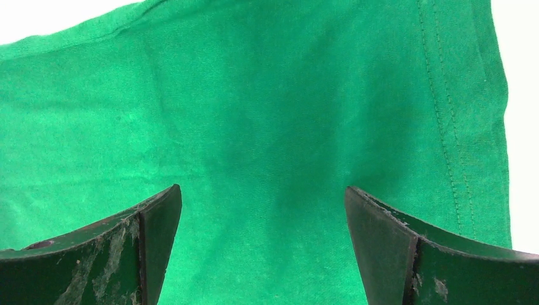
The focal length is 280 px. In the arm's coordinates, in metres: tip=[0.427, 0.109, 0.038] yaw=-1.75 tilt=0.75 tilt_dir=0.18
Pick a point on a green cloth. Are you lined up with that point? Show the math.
Green cloth: pixel (267, 95)
Where the gripper would land if it went straight down: (271, 183)
Gap right in the image ≈ -0.002 m
Gap up in the image ≈ 0.051 m
Image right, in the arm's axes = (cos(yaw), sin(yaw)) = (cos(-1.75), sin(-1.75)) = (-0.178, -0.984)
Image up, in the arm's axes = (-sin(yaw), cos(yaw)) = (0.984, -0.178)
Move = gap right × image right + gap up × image up = -0.002 × (-0.178, -0.984) + 0.051 × (0.984, -0.178) = (0.051, -0.007) m
Goal = tip + move = (0.427, 0.109) + (0.051, -0.007) = (0.478, 0.102) m
Length of the move = √(0.051² + (-0.007)²) = 0.051 m
Lined up (within 0.02 m)? 0.051 ≥ 0.02, so no
